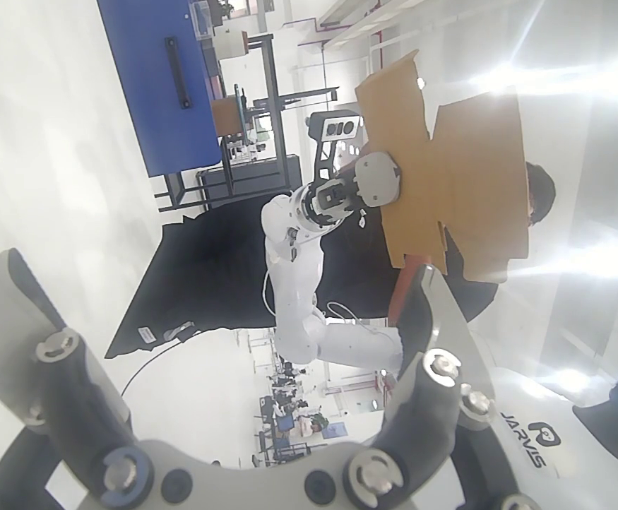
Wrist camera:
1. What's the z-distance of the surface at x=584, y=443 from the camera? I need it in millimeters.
431 millimeters
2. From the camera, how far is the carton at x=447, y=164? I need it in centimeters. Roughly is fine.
33 centimeters
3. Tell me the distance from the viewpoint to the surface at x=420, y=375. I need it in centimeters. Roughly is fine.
8 centimeters
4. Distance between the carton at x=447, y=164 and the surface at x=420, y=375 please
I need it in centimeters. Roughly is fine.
29 centimeters
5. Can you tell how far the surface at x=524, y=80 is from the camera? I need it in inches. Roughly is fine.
204 inches
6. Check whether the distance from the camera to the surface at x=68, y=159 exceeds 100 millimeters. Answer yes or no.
yes
